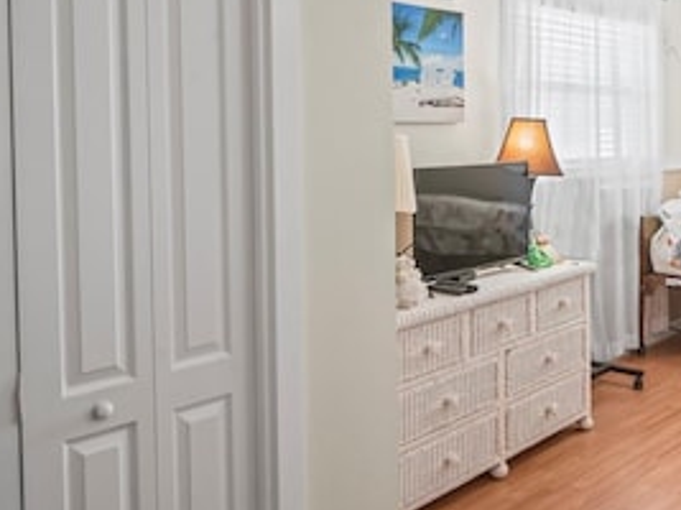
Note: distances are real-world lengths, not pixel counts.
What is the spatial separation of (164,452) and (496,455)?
1557 millimetres

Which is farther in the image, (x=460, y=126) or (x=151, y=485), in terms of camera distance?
(x=460, y=126)

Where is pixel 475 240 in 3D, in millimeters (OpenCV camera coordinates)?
(574, -61, 3537)

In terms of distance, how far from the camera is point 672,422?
3814mm

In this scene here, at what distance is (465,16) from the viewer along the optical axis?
154 inches

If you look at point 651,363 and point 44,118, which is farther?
point 651,363

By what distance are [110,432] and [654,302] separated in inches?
153

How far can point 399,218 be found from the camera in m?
3.13

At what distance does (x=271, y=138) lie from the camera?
222 centimetres

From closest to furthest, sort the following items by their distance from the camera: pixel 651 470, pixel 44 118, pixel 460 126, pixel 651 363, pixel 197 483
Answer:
pixel 44 118
pixel 197 483
pixel 651 470
pixel 460 126
pixel 651 363

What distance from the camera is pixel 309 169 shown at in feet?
7.68

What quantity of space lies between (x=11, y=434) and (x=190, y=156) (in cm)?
71

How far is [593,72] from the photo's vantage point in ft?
14.8

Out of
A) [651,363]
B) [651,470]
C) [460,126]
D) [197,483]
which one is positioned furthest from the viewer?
[651,363]

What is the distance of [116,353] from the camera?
6.92 ft

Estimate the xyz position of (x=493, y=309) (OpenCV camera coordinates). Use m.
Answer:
(0.60, 0.21, 3.29)

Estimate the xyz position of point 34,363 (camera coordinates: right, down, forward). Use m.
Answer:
(-0.64, 0.22, 1.99)

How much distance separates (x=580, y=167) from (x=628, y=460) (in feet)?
5.54

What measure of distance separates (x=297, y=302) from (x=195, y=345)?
28cm

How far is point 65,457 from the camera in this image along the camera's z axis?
2.07m

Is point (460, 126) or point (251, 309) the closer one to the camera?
point (251, 309)

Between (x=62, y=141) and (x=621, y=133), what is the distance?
357 centimetres

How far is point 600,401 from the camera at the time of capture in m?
4.17
